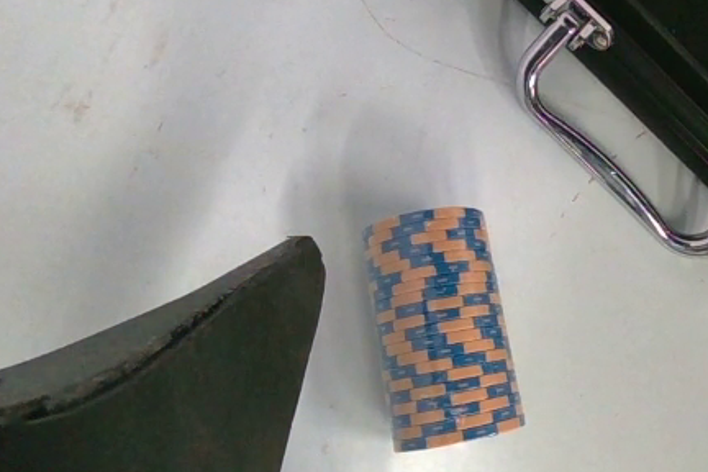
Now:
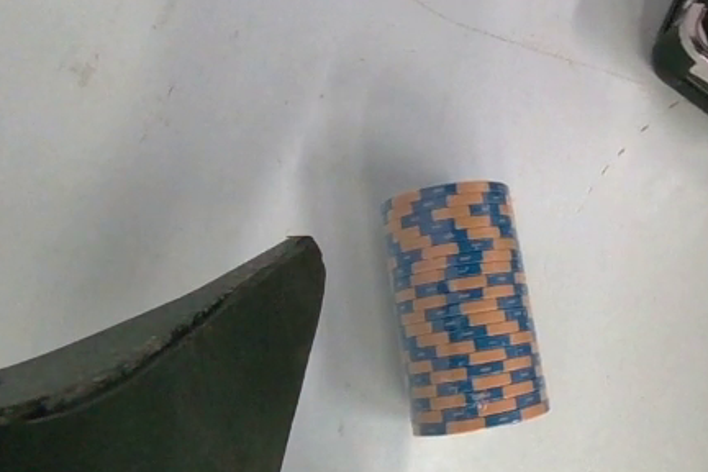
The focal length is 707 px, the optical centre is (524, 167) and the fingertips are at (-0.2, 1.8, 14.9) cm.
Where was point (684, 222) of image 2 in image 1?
[651, 247]
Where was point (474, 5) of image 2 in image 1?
[448, 44]
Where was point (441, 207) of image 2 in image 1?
[419, 232]
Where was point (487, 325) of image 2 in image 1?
[464, 343]
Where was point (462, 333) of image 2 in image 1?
[441, 351]
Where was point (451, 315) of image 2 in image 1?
[430, 334]
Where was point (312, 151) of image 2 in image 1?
[295, 182]
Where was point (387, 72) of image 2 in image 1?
[367, 107]
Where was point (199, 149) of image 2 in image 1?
[187, 181]
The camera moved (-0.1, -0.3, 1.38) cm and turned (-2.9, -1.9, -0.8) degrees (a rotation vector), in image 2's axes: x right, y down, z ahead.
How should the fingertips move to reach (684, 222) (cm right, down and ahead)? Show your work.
In image 1: (651, 247)
Lens distortion: small
Corrected for the turn = (651, 247) rotated by (2.9, 1.9, 0.8) degrees = (674, 213)
Shift in x = 674 - 684 = -10 px
Pixels from centre = 674 - 524 = 150 px
Depth = (focal length · move right - pixels from centre · move ahead) / shift = (707 · (-0.1) - 150 · 1.38) / (-10) = (-70.7 - 207) / (-10) = -277.7 / (-10) = 27.8 cm
Right of the camera = (x - centre x) · depth / focal length = (684 - 524) · 27.8 / 707 = 6.3 cm
Down from the camera = (y - centre y) · depth / focal length = (222 - 167) · 27.8 / 707 = 2.2 cm
From the fingertips = (right, down, depth) - fingertips = (6.3, 2.2, 27.8) - (-0.2, 1.8, 14.9) = (6.5, 0.4, 12.9) cm
Between the fingers? no
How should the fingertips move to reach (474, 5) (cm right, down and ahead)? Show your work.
In image 1: (448, 44)
Lens distortion: small
Corrected for the turn = (448, 44) rotated by (2.9, 1.9, 0.8) degrees = (473, 6)
Shift in x = 473 - 474 = -1 px, too small to triangulate
Depth ≈ 26.1 cm
Right of the camera = (x - centre x) · depth / focal length = (474 - 524) · 26.1 / 707 = -1.8 cm
Down from the camera = (y - centre y) · depth / focal length = (5 - 167) · 26.1 / 707 = -6.0 cm
From the fingertips = (right, down, depth) - fingertips = (-1.8, -6.0, 26.1) - (-0.2, 1.8, 14.9) = (-1.6, -7.8, 11.2) cm
Between the fingers? no
